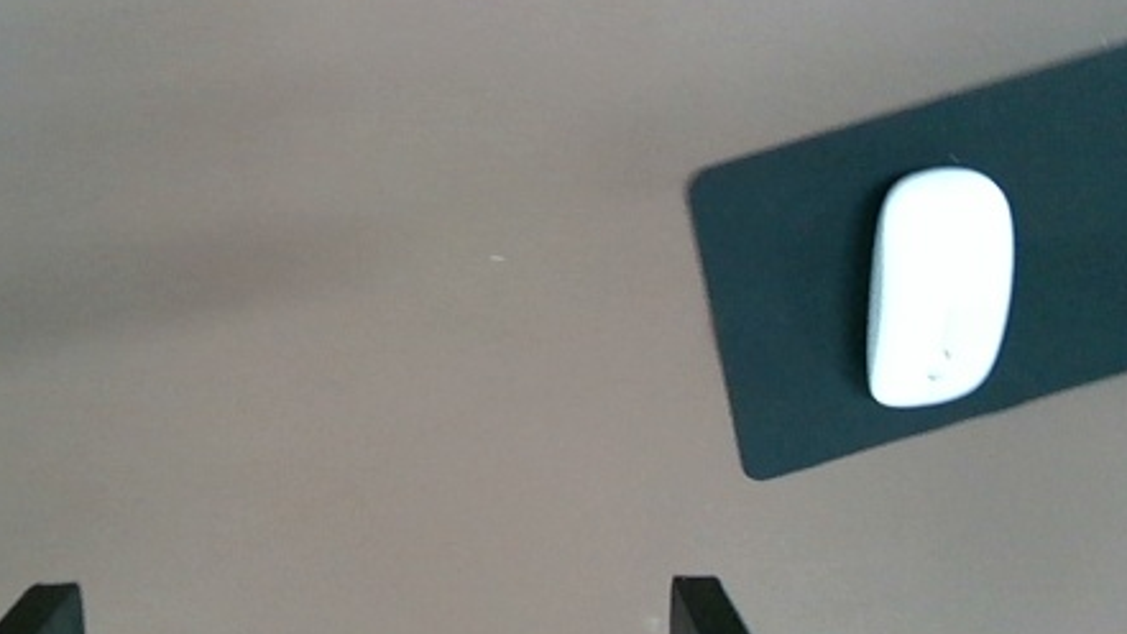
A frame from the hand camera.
The mouse at (941, 285) has a width of 2.4 inches.
The camera is separated from the mouse at (941, 285) by 16.7 inches.
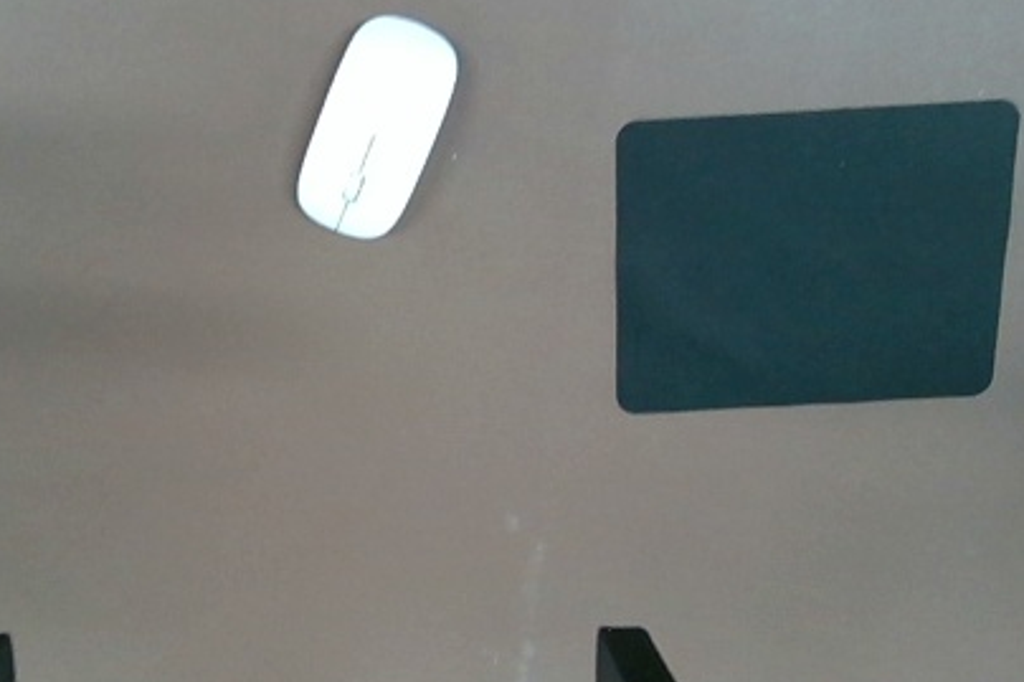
The camera is separated from the mouse at (378, 125) by 19.7 inches.
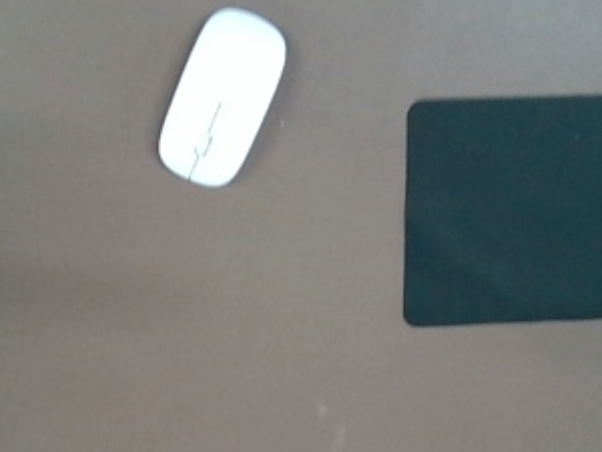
The camera is separated from the white mouse at (223, 125) by 20.1 inches.
